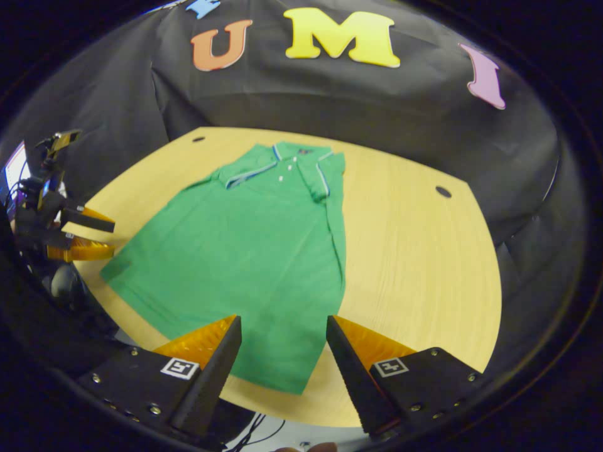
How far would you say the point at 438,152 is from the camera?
0.510 meters

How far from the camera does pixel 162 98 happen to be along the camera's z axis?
0.611 meters

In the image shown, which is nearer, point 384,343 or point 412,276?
point 384,343

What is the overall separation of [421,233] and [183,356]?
1.304 ft

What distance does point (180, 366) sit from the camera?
0.055 m

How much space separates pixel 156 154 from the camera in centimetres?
57.9

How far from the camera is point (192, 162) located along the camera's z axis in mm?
500

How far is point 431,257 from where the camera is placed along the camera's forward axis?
0.969 ft

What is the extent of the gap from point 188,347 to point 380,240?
31.2cm

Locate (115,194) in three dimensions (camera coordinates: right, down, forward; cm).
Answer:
(-54.5, -11.4, 39.4)

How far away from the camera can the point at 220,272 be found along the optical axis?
0.862ft

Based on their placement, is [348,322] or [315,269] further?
[315,269]

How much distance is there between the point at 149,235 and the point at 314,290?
1.038 feet

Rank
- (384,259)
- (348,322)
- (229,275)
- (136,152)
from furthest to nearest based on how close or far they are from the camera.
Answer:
(136,152)
(384,259)
(229,275)
(348,322)

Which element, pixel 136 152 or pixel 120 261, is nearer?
pixel 120 261

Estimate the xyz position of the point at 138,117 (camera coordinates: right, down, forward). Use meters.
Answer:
(-0.661, -0.539, 0.502)

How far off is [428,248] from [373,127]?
1.539 feet

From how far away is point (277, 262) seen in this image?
28.2 cm

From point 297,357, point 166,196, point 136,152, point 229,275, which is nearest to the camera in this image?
point 297,357

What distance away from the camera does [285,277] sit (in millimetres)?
265

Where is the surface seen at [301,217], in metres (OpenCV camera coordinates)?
(0.000, -0.017, 0.348)

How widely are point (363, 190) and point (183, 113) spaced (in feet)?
3.032

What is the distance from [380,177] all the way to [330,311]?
15.25 inches
